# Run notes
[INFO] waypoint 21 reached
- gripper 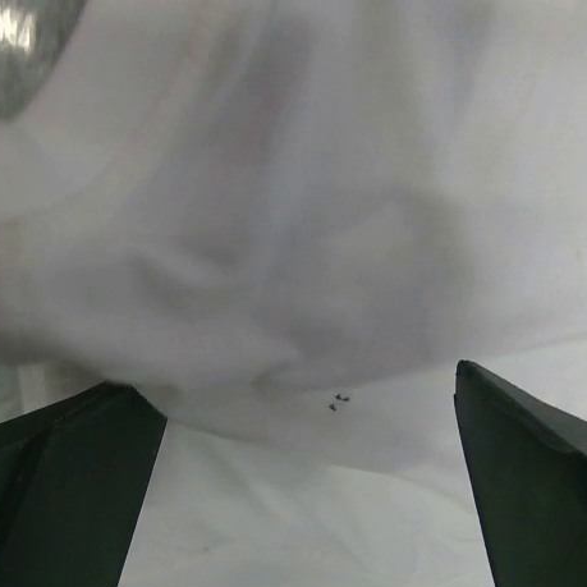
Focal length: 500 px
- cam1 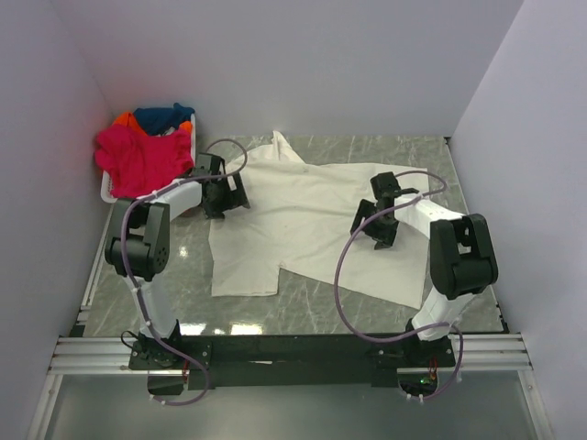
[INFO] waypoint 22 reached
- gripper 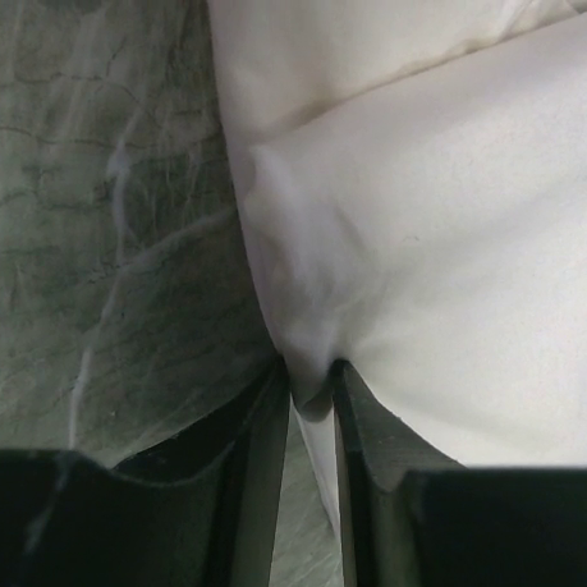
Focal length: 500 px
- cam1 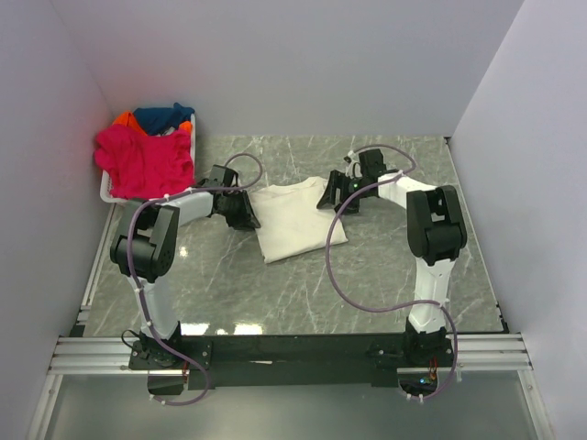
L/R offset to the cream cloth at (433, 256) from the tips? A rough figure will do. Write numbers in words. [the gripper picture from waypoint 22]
right three centimetres

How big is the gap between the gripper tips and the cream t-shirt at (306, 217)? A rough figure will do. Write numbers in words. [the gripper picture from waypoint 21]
four centimetres

